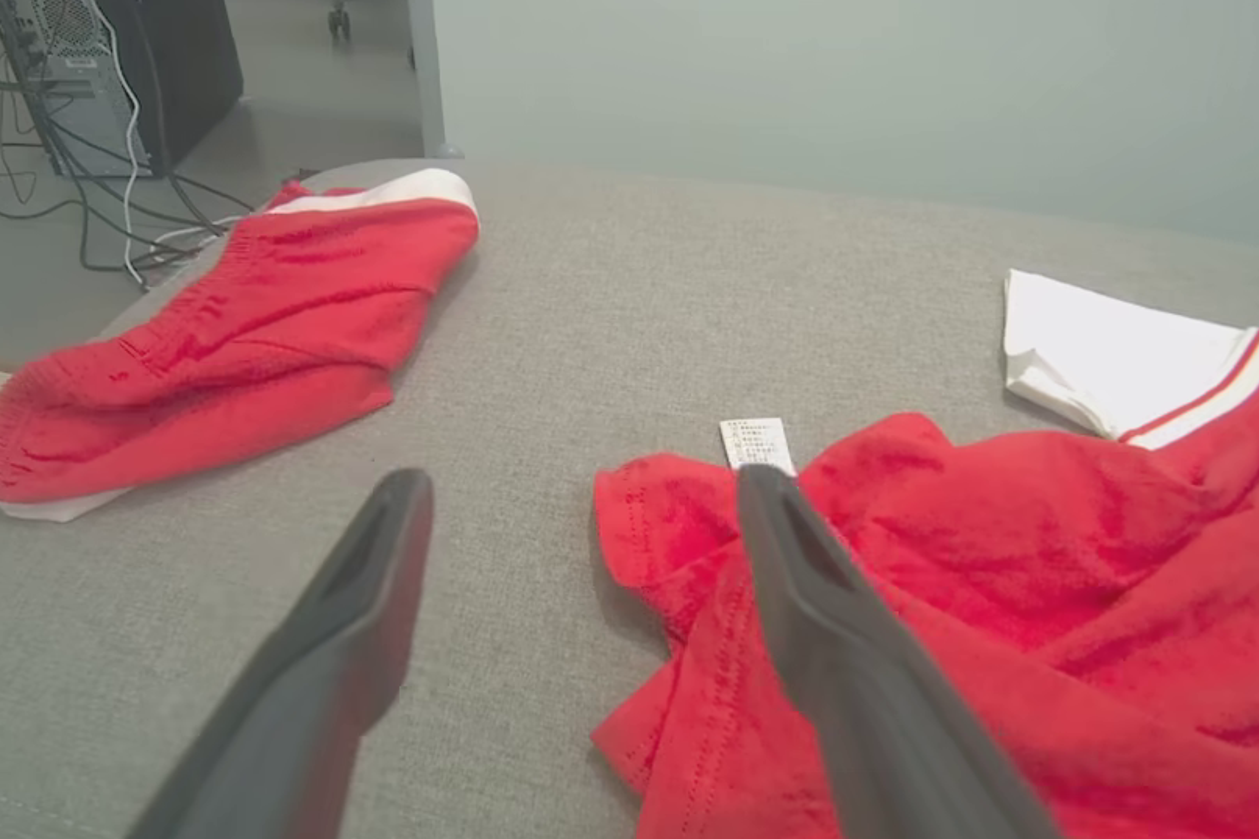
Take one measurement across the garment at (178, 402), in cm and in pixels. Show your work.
Real span ≈ 24.3 cm
Opposite edges: (16, 513), (471, 203)
Span in the image = √((471 − 16)² + (513 − 203)²) = 551 px
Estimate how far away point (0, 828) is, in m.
0.222
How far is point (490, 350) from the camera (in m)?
0.362
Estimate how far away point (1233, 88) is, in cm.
68.1
